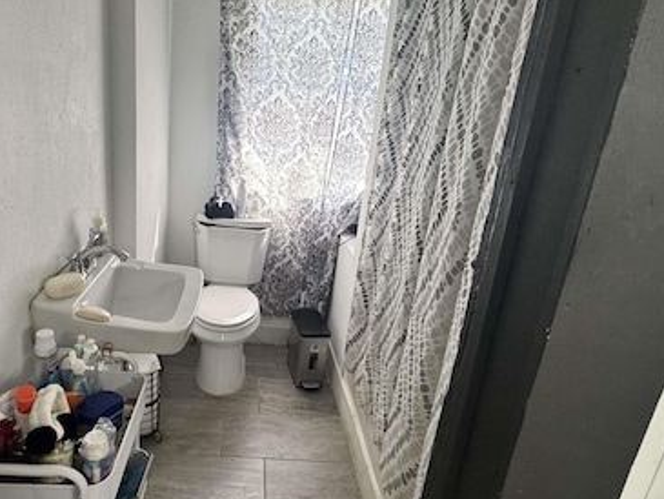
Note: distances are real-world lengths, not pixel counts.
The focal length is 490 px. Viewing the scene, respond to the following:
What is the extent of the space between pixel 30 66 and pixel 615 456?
1.26m

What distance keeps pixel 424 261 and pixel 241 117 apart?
1.41 meters

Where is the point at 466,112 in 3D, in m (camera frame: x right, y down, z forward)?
(0.30, -0.32, 1.22)

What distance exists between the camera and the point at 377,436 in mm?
1739

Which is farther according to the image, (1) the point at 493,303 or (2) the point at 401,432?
(2) the point at 401,432

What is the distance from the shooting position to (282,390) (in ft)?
7.87

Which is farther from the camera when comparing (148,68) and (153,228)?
(153,228)

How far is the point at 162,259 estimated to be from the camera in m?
2.59

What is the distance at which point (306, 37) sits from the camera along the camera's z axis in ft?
7.71

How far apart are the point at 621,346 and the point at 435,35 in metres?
1.28

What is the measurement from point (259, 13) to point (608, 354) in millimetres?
2253

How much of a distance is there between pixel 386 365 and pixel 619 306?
1.26m

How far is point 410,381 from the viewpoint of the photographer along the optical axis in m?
1.43

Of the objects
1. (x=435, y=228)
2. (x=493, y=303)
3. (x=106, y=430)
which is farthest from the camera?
(x=435, y=228)

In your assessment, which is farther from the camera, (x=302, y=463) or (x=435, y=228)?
(x=302, y=463)

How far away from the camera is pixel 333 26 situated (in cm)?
236

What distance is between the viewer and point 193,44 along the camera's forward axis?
2.33 m

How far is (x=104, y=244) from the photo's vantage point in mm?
1430

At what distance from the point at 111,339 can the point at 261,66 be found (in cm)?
167

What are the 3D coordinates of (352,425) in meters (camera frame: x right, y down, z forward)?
(0.07, 0.74, 2.08)

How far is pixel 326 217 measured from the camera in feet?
8.58

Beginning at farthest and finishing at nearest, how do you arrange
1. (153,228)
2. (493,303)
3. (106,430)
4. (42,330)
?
(153,228), (42,330), (106,430), (493,303)

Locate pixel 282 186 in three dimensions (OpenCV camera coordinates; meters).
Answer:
(-0.27, -0.33, 2.54)
